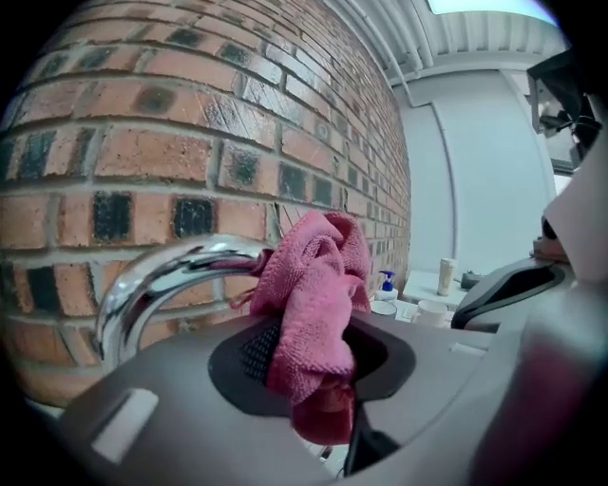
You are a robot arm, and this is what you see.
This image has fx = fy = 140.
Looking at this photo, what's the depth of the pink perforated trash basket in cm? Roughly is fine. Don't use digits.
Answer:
Pink perforated trash basket not visible
Locate the cloth with one point.
Answer:
column 312, row 295
